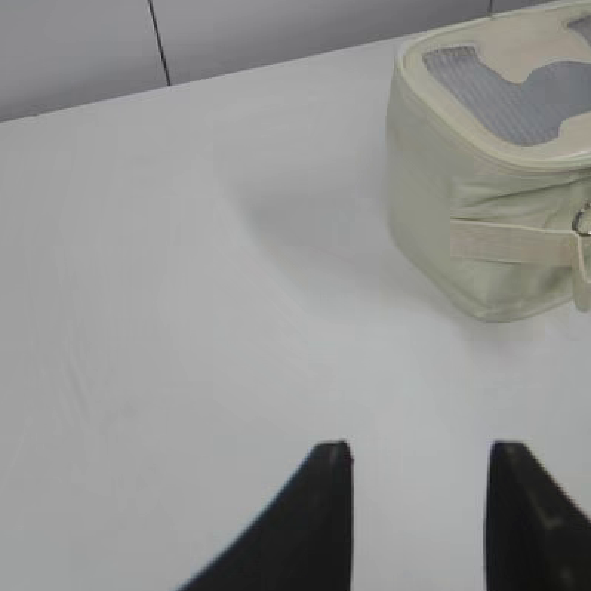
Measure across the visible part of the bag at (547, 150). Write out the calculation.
Real size ~ 19.1 cm
Endpoints: (525, 11), (570, 296)
Size in pixels = sqrt((570 - 525)**2 + (296 - 11)**2) = 289 px
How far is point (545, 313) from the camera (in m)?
0.48
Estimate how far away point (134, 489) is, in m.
0.39
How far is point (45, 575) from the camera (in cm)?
35.3
